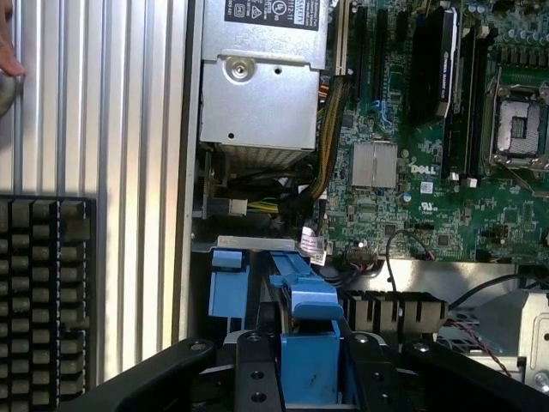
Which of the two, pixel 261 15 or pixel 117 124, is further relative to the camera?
pixel 117 124

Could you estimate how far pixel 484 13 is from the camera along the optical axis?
0.34 m

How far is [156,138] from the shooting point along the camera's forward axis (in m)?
0.34

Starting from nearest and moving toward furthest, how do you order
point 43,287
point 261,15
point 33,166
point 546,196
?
point 261,15 < point 43,287 < point 33,166 < point 546,196

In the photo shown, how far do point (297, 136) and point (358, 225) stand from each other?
182 mm

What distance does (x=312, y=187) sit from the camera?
0.26m

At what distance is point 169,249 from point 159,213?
3.9cm

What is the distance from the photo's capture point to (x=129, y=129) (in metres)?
0.34

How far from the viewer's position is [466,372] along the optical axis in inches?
3.41

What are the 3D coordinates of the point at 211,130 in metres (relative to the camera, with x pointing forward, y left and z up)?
(0.181, 0.033, 0.043)

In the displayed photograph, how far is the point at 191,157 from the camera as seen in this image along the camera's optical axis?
0.18 metres

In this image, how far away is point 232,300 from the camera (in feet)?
0.64

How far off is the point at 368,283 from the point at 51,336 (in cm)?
31.3

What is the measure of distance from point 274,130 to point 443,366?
5.28 inches

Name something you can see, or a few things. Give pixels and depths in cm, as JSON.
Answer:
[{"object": "blue carrier", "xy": [309, 365], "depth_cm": 11.1}]

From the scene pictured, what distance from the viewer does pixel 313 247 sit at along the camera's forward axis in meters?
0.28

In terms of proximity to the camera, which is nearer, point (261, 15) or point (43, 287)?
point (261, 15)

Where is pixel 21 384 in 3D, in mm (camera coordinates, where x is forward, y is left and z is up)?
(309, 233, -162)
